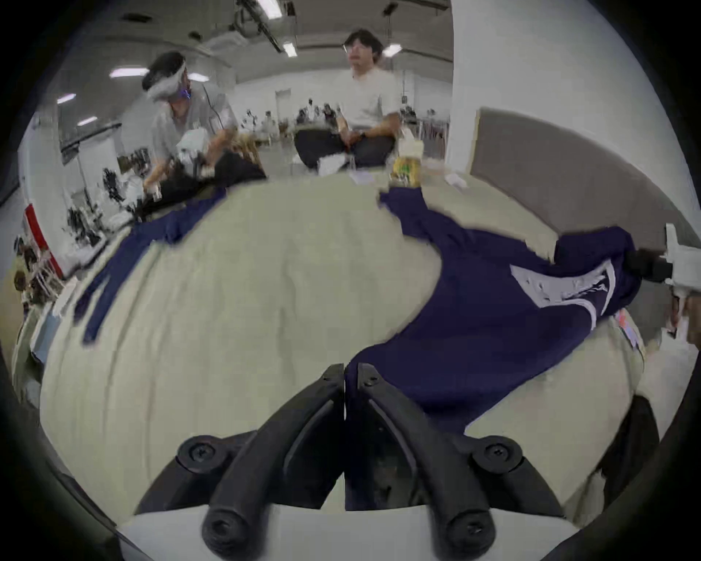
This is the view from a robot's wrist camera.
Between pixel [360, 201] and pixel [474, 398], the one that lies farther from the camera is pixel [360, 201].
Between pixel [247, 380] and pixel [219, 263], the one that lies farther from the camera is pixel [219, 263].
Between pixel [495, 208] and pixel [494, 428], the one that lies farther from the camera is pixel [495, 208].
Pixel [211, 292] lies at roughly 32 cm from the camera.
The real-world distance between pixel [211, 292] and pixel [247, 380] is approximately 19 cm.
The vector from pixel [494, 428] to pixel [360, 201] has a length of 59 cm.
